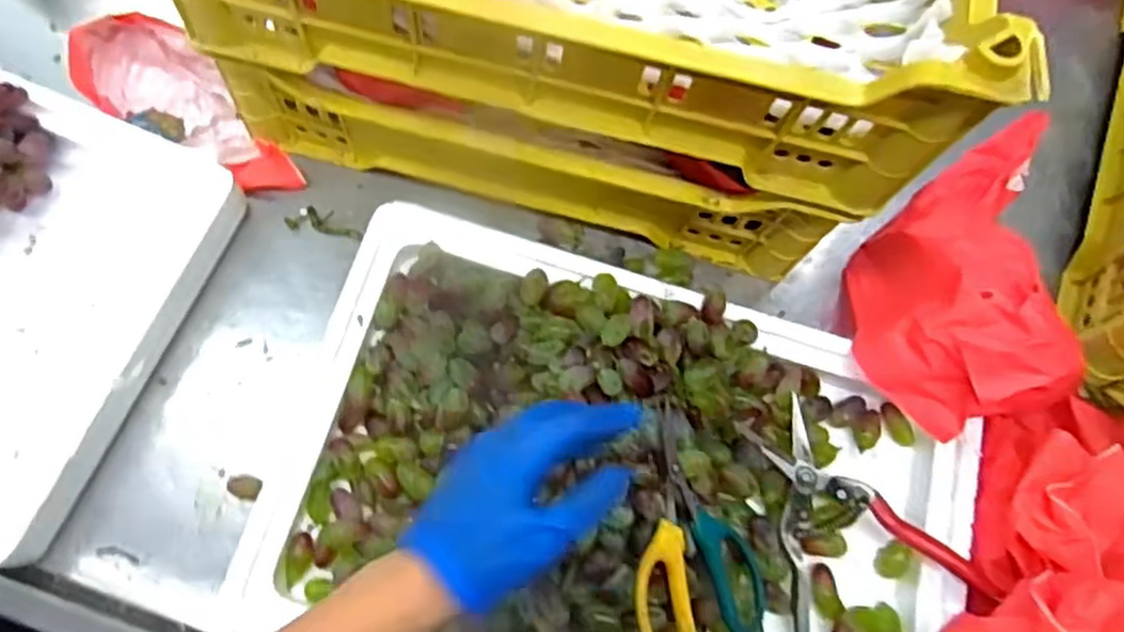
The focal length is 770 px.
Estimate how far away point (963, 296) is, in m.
0.505
